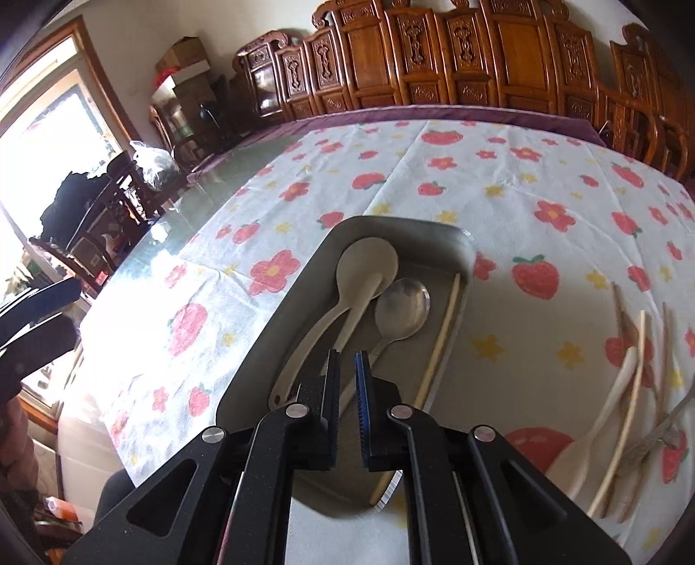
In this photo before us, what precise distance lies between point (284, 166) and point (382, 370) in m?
0.49

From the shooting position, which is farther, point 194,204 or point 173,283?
point 194,204

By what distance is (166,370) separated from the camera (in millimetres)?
260

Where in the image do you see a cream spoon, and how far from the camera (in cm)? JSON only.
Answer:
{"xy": [367, 265], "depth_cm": 23.4}

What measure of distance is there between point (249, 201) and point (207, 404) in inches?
14.49

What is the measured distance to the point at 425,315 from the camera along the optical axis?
19.7cm

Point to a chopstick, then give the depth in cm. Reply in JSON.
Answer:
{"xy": [443, 330], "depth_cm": 19.5}

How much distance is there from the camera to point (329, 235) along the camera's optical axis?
0.733ft

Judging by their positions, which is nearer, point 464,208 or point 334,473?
point 334,473

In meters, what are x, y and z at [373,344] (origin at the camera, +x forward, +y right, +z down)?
(0.208, 0.022, 0.041)

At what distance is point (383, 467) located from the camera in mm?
66

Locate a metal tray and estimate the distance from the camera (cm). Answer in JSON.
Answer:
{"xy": [278, 322], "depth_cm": 19.0}

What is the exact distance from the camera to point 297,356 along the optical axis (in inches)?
7.75

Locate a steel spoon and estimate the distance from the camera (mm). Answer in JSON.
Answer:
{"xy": [402, 309], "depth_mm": 199}

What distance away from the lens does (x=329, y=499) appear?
13.6 cm

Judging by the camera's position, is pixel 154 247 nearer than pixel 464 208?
No

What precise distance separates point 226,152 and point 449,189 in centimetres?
147.7

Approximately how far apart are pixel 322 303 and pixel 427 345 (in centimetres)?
9.5

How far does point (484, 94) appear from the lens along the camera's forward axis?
768 millimetres

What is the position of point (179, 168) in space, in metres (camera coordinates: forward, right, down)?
(1.334, -1.067, -0.796)

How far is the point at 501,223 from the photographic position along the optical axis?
24.8cm
